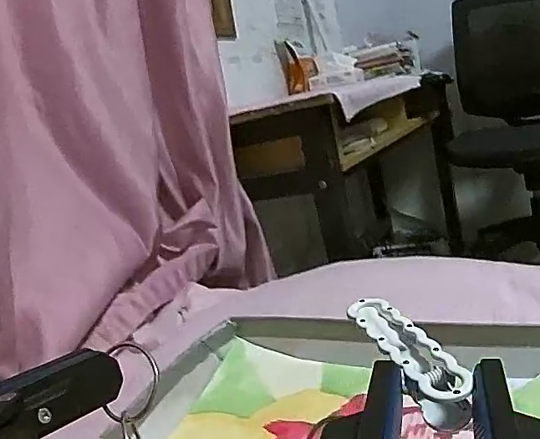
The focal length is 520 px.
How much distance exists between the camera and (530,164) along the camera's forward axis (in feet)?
4.21

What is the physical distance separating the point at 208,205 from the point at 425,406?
87.2 cm

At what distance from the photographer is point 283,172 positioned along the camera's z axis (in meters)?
1.00

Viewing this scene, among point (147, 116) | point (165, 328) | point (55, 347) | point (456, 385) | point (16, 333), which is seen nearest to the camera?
point (456, 385)

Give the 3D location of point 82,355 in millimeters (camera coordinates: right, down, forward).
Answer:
(-73, 48, 179)

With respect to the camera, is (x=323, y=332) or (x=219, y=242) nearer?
(x=323, y=332)

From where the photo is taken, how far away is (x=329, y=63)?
1.57m

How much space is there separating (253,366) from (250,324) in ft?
0.10

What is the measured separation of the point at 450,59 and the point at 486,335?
1.78 metres

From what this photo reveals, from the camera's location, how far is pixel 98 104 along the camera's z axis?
0.80 m

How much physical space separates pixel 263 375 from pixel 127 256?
0.55 meters

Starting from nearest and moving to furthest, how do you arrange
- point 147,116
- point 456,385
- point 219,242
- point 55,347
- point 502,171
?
point 456,385 → point 55,347 → point 147,116 → point 219,242 → point 502,171

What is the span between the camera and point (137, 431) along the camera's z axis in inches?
10.97

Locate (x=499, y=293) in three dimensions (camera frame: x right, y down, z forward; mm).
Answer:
(191, 63, 399)

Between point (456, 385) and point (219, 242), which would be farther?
point (219, 242)

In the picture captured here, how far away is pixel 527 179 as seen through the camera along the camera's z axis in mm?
1420

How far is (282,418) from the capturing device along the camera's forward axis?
0.29 metres

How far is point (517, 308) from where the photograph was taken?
0.37 metres

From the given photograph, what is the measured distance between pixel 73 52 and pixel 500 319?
2.407 ft

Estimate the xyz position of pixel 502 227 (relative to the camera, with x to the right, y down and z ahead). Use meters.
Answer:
(0.852, 0.024, 1.755)

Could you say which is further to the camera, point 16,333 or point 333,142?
point 333,142

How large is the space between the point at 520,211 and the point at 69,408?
1994mm

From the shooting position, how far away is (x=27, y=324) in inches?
25.91
